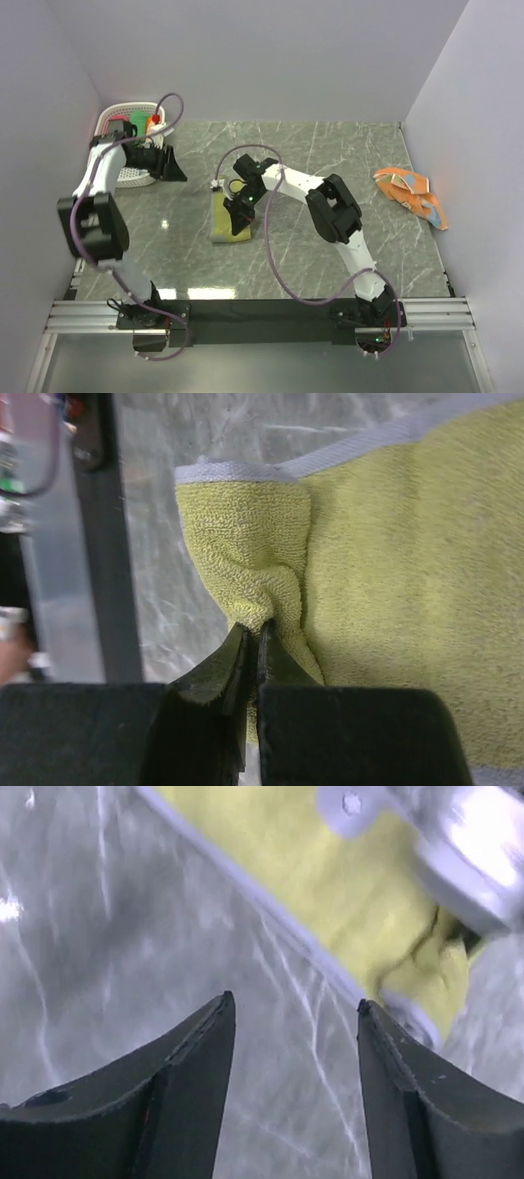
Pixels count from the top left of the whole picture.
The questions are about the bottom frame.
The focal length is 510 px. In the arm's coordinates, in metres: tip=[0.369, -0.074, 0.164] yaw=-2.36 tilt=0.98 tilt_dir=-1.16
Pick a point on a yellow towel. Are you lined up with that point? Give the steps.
Yellow towel: at (306, 857)
Spot straight below the gripper: (177, 982)
Gap right in the picture: about 0.080 m
Gap up in the picture: about 0.079 m
Picture right, in the arm's axes = (cos(yaw), sin(yaw)) = (cos(-2.36), sin(-2.36)) = (-0.710, -0.704)
Picture up, in the arm's axes = (-sin(yaw), cos(yaw)) = (0.704, -0.710)
Move = gap right * picture right + gap up * picture up = 0.080 * (-0.710, -0.704) + 0.079 * (0.704, -0.710) = (-0.001, -0.112) m
New position = tip + move = (0.369, -0.074) + (-0.001, -0.112) = (0.368, -0.186) m
Distance to move = sqrt((-0.001)^2 + (-0.112)^2) = 0.112 m
Lined up (within 0.02 m)? 0.112 >= 0.02, so no
